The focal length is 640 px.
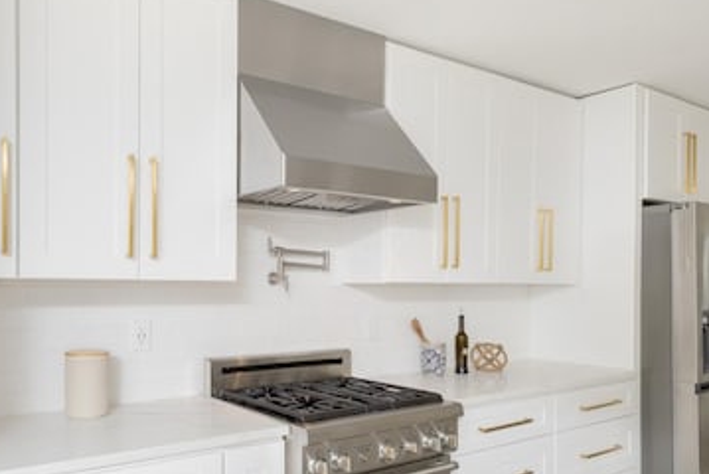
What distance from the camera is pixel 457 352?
11.0 feet

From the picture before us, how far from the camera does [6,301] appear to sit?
6.39ft

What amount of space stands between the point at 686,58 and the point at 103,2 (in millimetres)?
2549

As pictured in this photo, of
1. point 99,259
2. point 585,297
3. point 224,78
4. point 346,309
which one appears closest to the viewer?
point 99,259

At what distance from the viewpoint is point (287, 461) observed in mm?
1962

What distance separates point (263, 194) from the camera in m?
2.28

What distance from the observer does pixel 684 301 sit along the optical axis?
3.36 meters

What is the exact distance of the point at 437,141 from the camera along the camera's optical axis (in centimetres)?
296

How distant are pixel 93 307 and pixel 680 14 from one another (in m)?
2.44

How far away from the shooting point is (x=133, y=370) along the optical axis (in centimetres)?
222

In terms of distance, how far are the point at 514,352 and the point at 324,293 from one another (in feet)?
4.76

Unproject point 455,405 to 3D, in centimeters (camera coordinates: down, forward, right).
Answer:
(65, 246, 37)

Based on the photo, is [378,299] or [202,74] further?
[378,299]

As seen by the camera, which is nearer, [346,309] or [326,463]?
[326,463]

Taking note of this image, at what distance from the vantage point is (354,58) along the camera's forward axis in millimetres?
2649

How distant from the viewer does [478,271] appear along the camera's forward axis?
3.12 metres

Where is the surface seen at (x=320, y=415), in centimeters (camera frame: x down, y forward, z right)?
(57, 201, -11)

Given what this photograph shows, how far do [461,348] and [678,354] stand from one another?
104 cm

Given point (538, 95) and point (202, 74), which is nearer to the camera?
point (202, 74)

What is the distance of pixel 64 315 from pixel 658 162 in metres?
3.04

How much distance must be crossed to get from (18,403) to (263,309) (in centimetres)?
103

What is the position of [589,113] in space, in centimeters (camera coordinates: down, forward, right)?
(-64, 371, 122)

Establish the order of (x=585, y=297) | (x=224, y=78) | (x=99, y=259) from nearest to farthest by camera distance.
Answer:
(x=99, y=259) → (x=224, y=78) → (x=585, y=297)
